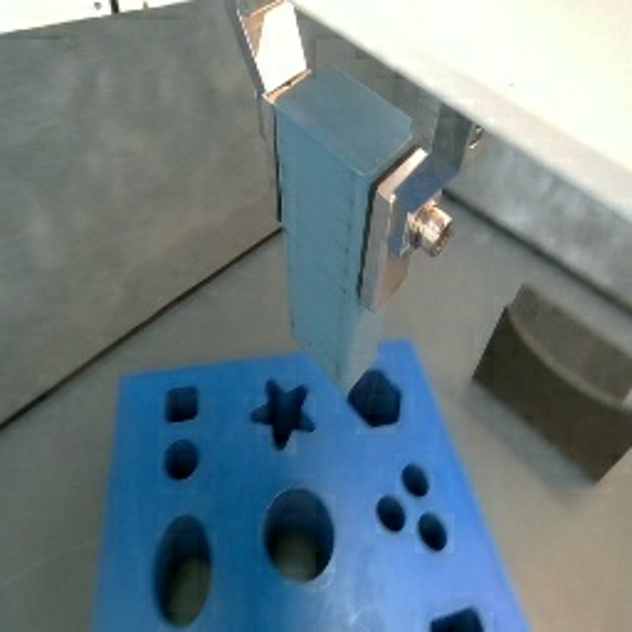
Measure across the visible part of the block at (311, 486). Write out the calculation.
True span ≈ 22.9 cm
Edge pixels: (109, 486), (467, 486)
Span in the image = 467 − 109 = 358 px
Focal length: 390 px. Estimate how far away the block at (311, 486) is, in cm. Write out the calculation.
Distance from the camera = focal length × true span ÷ span in the image = 390 × 22.9 ÷ 358 = 24.9 cm
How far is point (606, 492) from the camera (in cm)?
32.6
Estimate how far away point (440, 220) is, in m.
0.109
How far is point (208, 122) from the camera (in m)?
0.417
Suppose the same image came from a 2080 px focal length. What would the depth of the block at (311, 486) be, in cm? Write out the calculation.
Distance from the camera = focal length × true span ÷ span in the image = 2080 × 22.9 ÷ 358 = 133.1 cm
